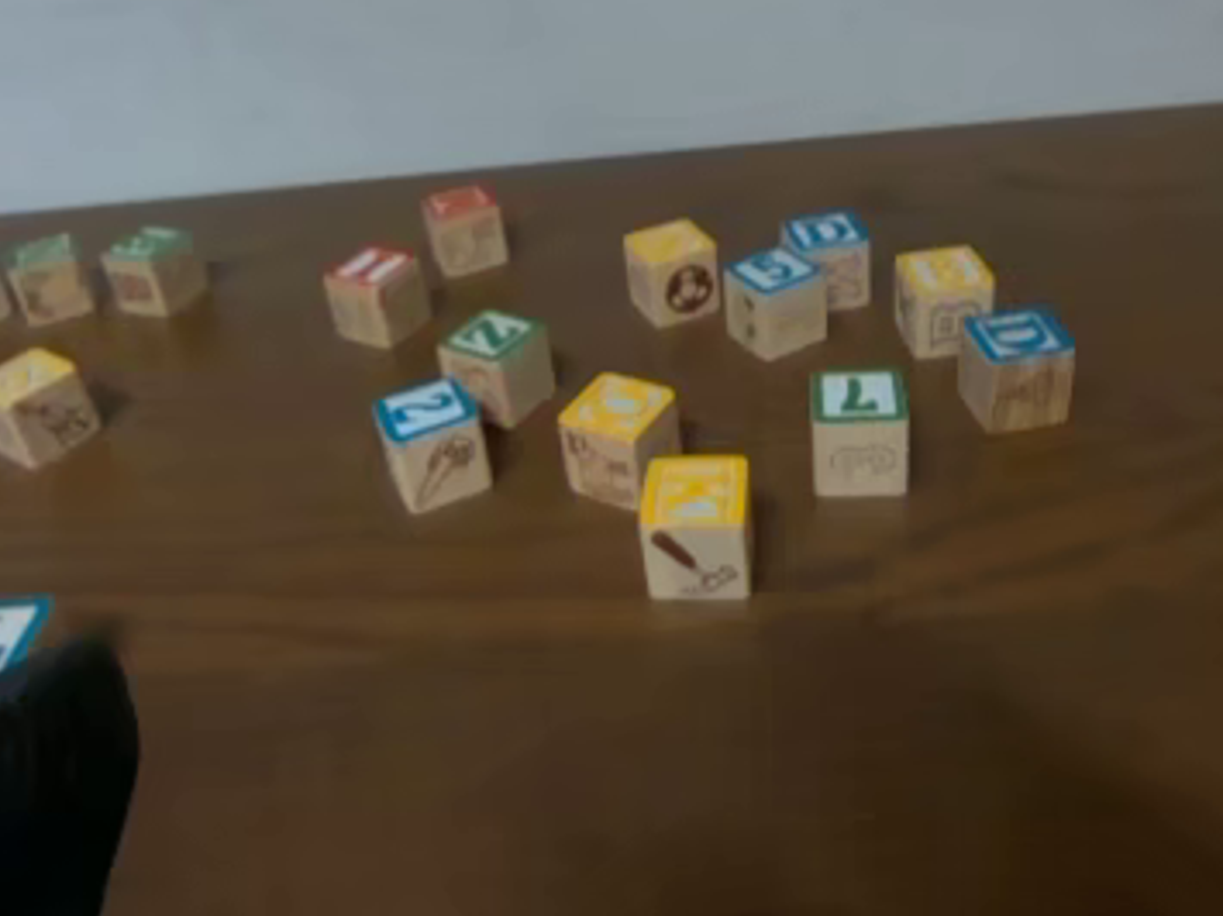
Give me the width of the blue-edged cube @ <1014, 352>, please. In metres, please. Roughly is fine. Approximately 0.04m.
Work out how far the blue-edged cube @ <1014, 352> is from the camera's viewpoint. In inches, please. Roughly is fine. That's 15in.
